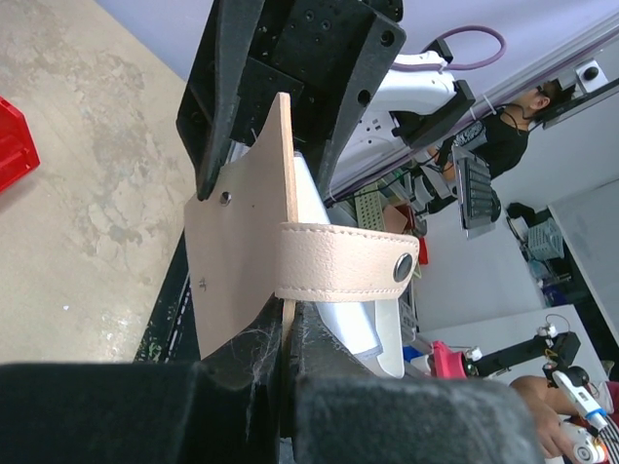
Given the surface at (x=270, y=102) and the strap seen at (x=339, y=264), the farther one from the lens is the surface at (x=270, y=102).
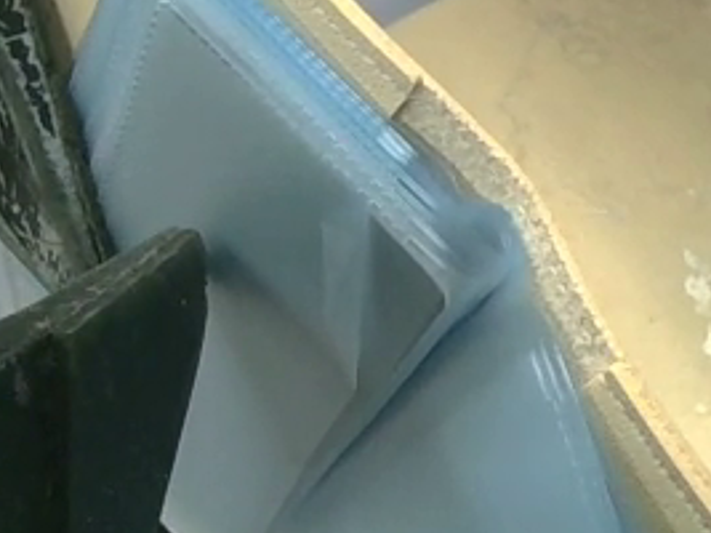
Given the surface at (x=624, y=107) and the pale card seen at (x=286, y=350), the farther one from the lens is the surface at (x=624, y=107).
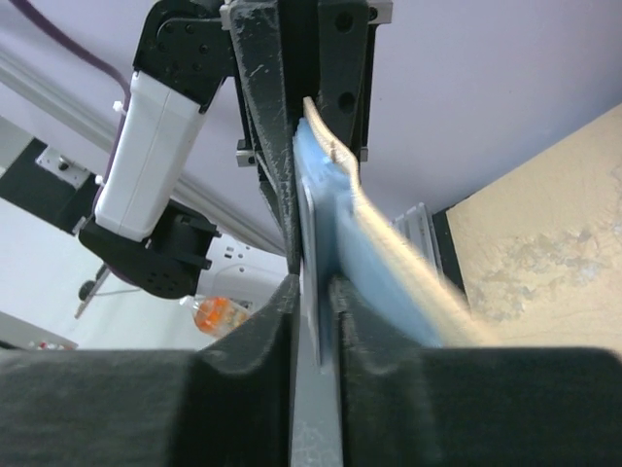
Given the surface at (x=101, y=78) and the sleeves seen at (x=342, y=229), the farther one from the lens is the surface at (x=101, y=78).
